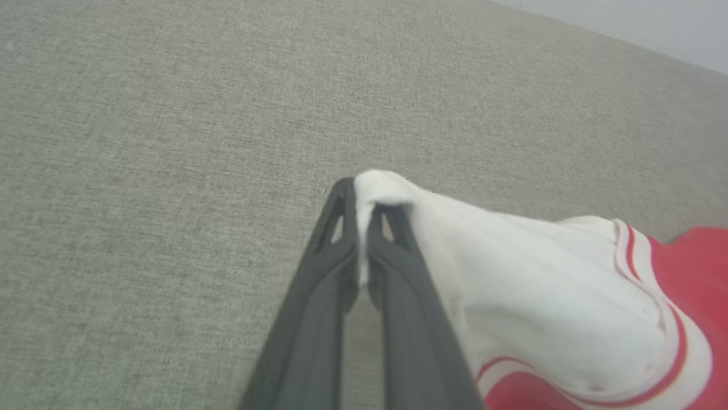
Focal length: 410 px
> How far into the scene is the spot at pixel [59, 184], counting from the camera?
166 millimeters
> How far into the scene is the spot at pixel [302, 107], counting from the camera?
219 millimeters
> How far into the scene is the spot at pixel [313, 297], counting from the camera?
70 millimeters
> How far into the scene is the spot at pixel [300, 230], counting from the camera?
180 millimeters
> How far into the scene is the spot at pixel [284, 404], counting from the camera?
57 millimeters
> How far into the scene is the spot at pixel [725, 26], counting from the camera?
590 millimeters
